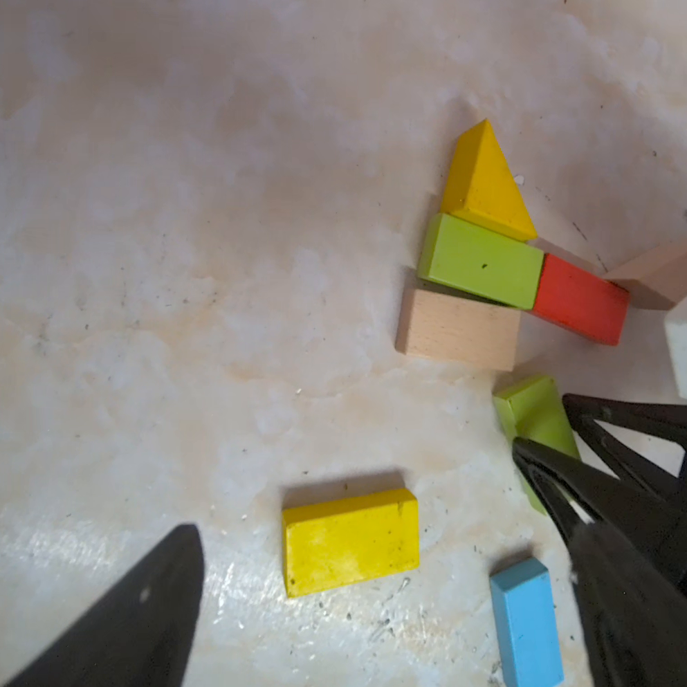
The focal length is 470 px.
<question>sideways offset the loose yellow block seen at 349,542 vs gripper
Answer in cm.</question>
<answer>1.6 cm left</answer>
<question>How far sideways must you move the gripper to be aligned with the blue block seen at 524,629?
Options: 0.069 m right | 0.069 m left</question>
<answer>0.069 m right</answer>
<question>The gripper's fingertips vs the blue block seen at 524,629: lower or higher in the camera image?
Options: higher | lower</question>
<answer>higher</answer>
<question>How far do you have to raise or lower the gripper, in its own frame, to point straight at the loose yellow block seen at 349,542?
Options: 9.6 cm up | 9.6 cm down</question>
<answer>9.6 cm down</answer>
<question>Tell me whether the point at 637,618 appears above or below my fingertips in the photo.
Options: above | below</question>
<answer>below</answer>
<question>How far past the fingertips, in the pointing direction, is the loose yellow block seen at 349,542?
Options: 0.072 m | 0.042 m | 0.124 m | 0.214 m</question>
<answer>0.072 m</answer>
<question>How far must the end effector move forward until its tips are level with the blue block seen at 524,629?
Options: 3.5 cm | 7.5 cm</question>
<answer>7.5 cm</answer>
